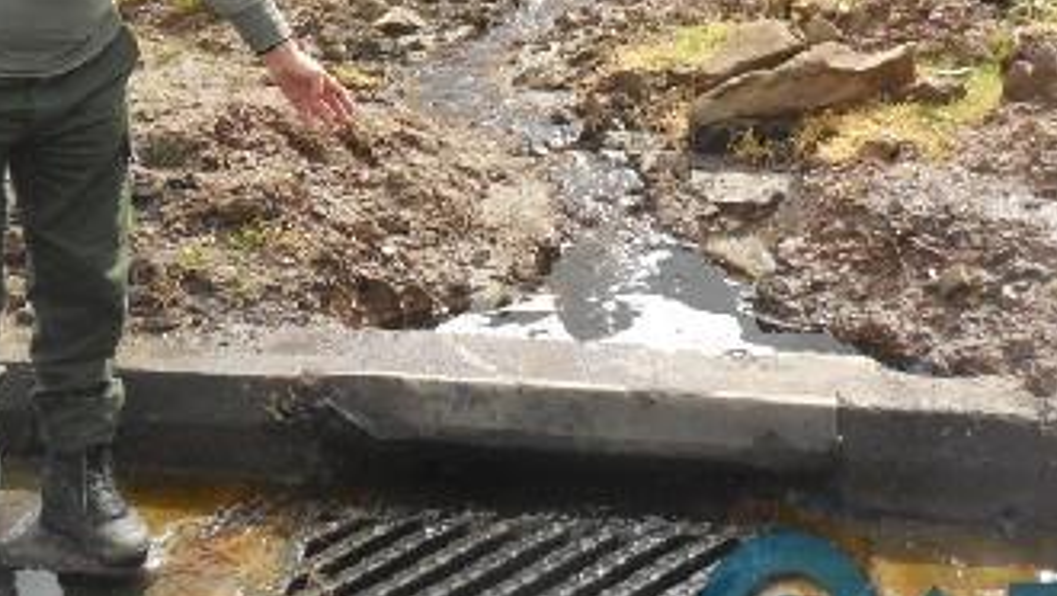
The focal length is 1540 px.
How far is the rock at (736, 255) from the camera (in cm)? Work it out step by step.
Endpoints: (705, 242), (775, 269)
Physical span ~ 23.8 cm
Span in pixels = sqrt((775 - 705)**2 + (269 - 242)**2) = 75 px
Distance = focal length * physical span / span in pixels = 1540 * 23.8 / 75 = 488.7 cm
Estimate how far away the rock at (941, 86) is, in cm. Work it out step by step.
Endpoints: (908, 88), (967, 88)
Physical span ~ 22.4 cm
Span in pixels = 967 - 908 = 59 px
Distance = focal length * physical span / span in pixels = 1540 * 22.4 / 59 = 584.7 cm
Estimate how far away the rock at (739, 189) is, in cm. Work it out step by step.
Endpoints: (688, 185), (788, 191)
Physical span ~ 34.4 cm
Span in pixels = sqrt((788 - 688)**2 + (191 - 185)**2) = 100 px
Distance = focal length * physical span / span in pixels = 1540 * 34.4 / 100 = 529.8 cm
